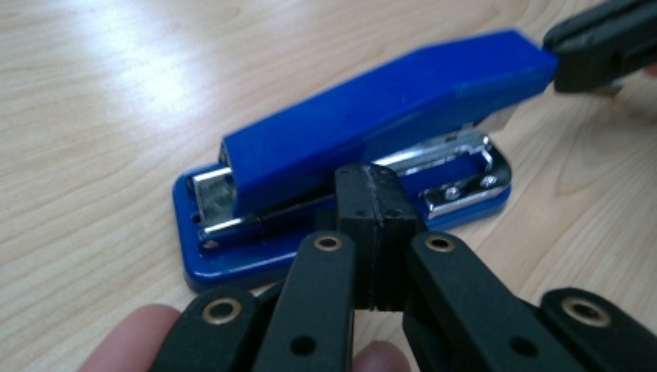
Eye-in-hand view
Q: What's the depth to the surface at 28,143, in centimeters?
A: Its depth is about 14.2 centimeters.
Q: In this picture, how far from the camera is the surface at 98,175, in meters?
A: 0.135 meters.
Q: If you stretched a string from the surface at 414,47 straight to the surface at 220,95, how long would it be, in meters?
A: approx 0.130 meters
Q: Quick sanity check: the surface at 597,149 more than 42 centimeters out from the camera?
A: No.
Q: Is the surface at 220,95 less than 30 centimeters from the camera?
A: Yes.
